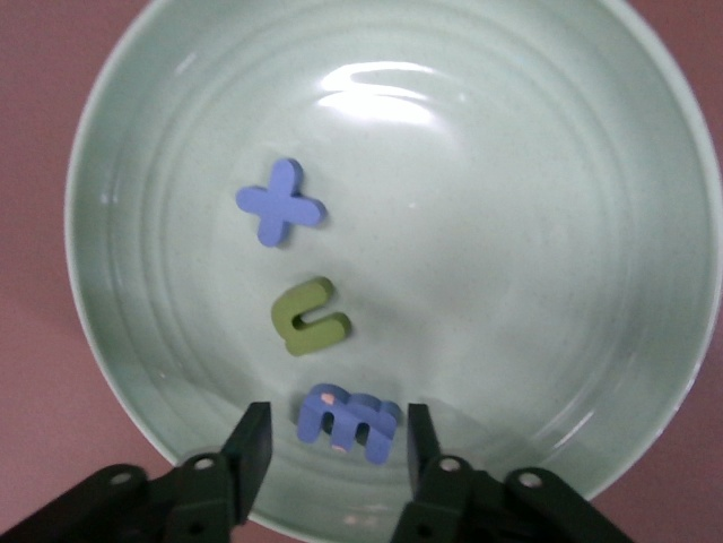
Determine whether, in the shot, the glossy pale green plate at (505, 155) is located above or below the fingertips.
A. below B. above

B

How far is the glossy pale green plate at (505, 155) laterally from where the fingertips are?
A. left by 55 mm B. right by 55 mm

B

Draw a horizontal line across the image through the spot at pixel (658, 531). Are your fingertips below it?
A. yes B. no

B

